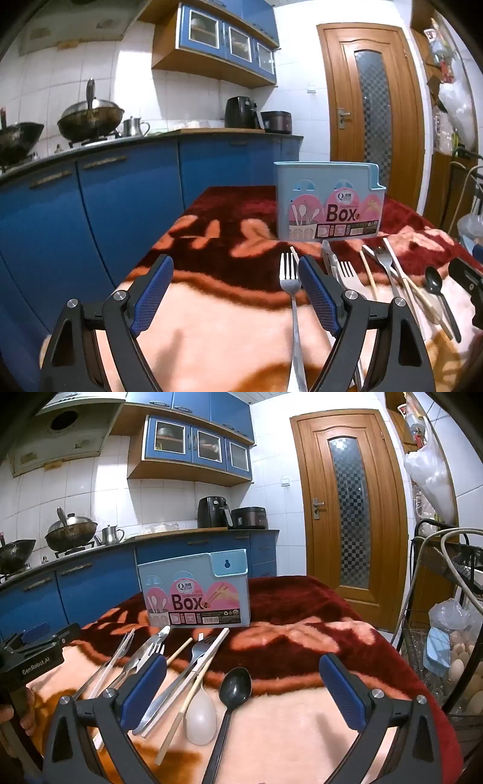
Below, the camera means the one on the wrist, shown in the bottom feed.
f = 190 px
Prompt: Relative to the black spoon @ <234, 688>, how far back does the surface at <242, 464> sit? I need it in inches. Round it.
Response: 48

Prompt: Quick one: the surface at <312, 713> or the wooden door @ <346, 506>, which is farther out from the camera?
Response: wooden door @ <346, 506>

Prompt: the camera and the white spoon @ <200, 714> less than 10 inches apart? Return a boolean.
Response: True

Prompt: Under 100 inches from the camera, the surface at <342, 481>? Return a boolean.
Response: True

